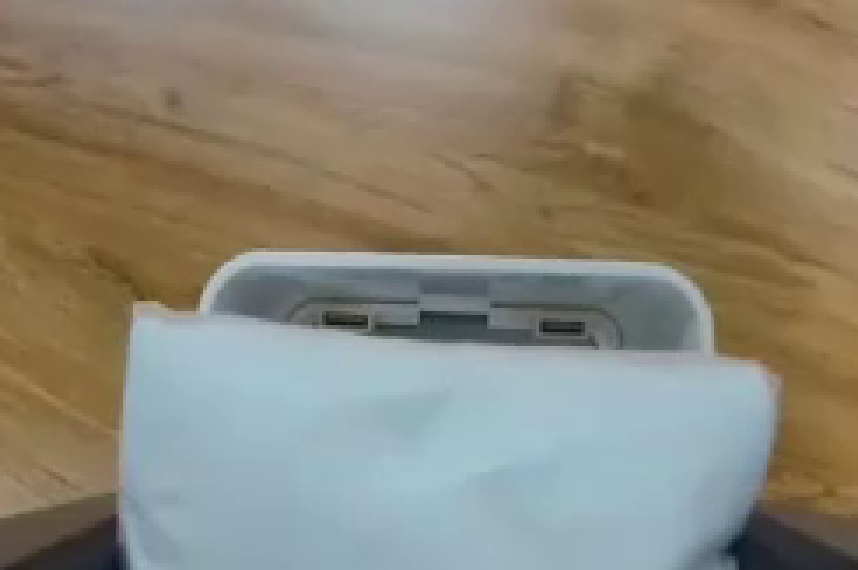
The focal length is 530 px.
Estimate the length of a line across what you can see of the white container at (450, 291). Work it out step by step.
Actual size ~ 13.3 cm
Opposite edges: (208, 288), (709, 310)
Apparent size = sqrt((709 - 208)**2 + (310 - 288)**2) = 501 px
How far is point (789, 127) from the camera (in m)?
0.212
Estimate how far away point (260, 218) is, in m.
0.204
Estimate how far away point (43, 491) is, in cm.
17.9
